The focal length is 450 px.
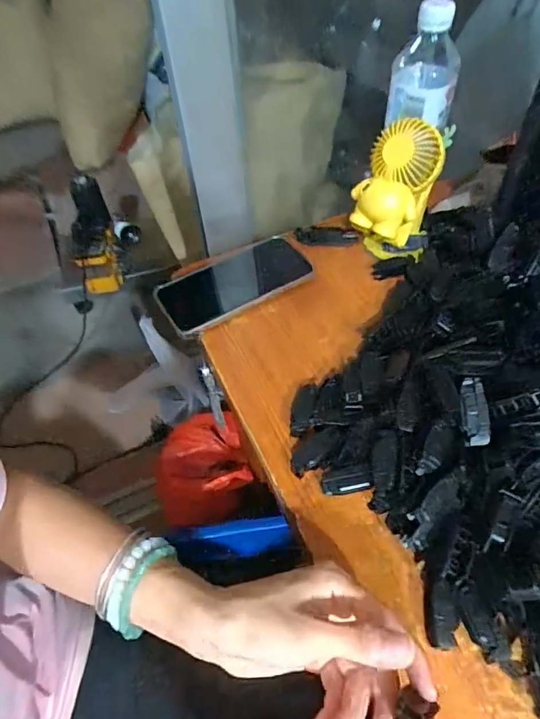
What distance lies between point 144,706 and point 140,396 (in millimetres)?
758

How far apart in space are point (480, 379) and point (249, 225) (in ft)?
2.571

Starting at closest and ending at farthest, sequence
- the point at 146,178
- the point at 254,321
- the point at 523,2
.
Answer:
the point at 254,321
the point at 146,178
the point at 523,2

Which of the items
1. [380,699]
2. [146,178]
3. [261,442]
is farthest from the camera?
[146,178]

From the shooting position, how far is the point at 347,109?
30.09 inches

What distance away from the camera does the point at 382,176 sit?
1.467ft

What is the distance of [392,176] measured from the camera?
0.433 m

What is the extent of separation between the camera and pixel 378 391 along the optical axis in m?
0.374

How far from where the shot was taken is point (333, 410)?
15.10 inches

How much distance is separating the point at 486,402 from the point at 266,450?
6.96 inches

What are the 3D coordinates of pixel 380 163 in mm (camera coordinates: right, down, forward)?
(106, -189, 436)

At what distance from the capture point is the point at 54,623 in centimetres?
38.0

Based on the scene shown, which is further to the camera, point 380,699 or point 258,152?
point 258,152

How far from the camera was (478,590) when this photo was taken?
0.932ft

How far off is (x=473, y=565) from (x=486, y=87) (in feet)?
3.514

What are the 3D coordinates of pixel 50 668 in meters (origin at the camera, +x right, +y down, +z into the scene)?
(-0.177, 0.249, 0.365)

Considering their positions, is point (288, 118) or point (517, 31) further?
point (517, 31)

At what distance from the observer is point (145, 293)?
4.213 ft

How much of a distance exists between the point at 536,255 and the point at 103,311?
119.6cm

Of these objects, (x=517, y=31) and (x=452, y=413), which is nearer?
(x=452, y=413)

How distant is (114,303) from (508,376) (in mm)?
1202

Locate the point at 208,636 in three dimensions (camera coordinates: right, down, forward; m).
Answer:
(-0.035, 0.159, 0.260)

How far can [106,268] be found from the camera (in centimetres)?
119.9
